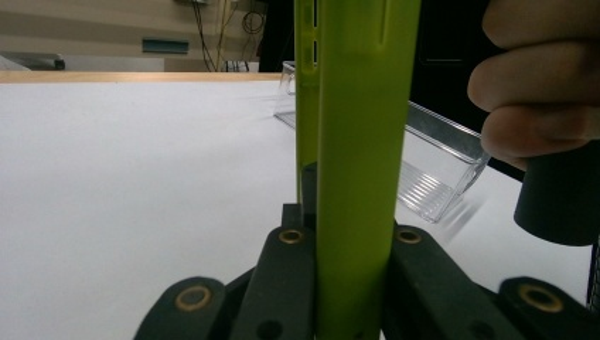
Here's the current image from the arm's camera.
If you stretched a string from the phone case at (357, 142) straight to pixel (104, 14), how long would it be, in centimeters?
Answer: 150 centimeters
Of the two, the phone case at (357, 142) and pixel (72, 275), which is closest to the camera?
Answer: the phone case at (357, 142)
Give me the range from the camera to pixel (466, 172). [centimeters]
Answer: 29 centimeters
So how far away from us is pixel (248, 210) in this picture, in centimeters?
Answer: 25 centimeters
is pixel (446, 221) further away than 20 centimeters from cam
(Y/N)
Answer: Y
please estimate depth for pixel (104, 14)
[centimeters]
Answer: 119 centimeters
